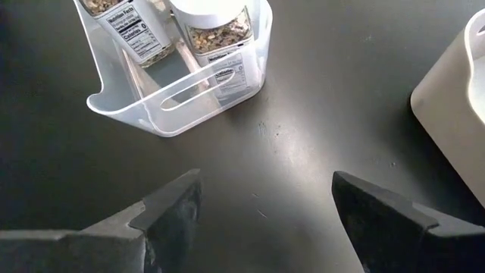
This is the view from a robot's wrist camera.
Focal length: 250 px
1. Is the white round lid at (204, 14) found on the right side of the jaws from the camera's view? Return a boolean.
False
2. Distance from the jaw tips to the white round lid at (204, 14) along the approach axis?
Approx. 5.4 centimetres
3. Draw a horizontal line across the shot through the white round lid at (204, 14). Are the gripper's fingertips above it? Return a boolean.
False
